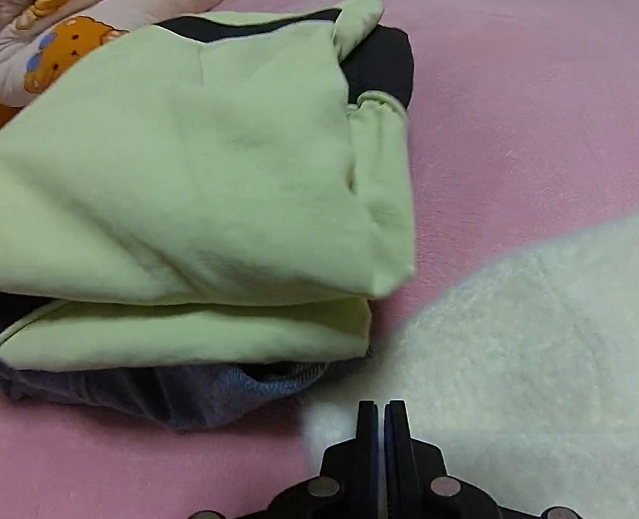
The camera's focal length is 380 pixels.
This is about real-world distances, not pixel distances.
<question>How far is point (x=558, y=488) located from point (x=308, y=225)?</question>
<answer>~10.1 centimetres</answer>
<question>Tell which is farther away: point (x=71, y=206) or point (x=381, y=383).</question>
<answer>point (x=381, y=383)</answer>
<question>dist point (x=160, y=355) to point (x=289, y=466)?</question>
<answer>~6.0 centimetres</answer>
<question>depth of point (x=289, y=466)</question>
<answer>~11.1 centimetres</answer>
